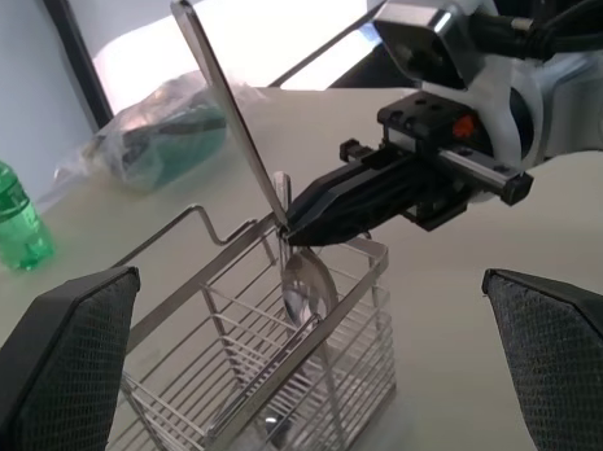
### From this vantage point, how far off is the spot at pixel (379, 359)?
Depth: 326 millimetres.

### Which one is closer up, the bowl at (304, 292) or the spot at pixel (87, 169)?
Going with the bowl at (304, 292).

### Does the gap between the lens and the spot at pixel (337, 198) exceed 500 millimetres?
no

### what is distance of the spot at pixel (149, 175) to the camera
Somewhere near 610 millimetres.

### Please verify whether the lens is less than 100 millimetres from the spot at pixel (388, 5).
no

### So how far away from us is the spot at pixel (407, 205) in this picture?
Looks like 252 millimetres.

